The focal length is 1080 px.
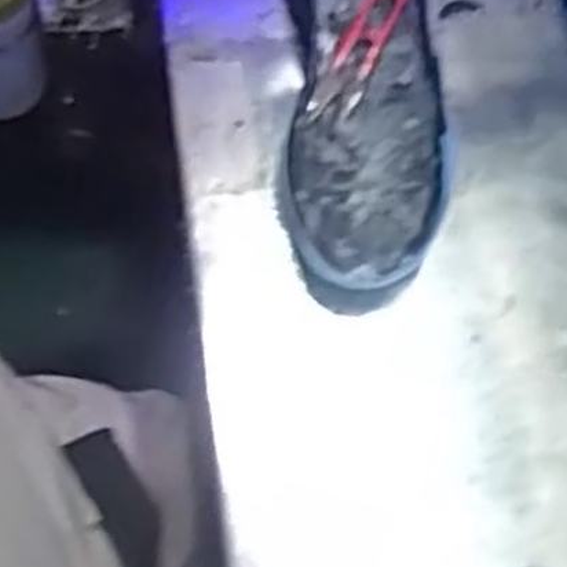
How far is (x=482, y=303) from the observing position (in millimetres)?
579

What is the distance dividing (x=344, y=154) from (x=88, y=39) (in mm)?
215

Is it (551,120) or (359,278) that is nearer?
(359,278)

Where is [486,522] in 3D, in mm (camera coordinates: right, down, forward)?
(102, 120, 539)

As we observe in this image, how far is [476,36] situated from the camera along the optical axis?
0.646m

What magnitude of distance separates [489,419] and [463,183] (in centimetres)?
13.5

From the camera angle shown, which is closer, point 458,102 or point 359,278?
point 359,278

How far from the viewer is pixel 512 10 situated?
0.656m

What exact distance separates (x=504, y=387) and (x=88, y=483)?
10.13 inches

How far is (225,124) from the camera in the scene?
0.612 metres

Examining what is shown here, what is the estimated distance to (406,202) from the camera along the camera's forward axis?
58.6 cm

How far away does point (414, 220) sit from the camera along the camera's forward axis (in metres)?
0.584

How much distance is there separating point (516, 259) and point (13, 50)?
36.3cm

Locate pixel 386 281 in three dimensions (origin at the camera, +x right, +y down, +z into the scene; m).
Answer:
(0.053, -0.001, 0.561)

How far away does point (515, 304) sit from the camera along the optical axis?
1.898ft

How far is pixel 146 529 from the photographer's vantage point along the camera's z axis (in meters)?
0.634

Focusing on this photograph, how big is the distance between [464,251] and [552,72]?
0.430 ft

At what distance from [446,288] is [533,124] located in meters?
0.117

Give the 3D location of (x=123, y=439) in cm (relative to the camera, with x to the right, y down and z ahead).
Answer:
(-10.0, 9.8, 67.4)

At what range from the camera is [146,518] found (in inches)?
25.11
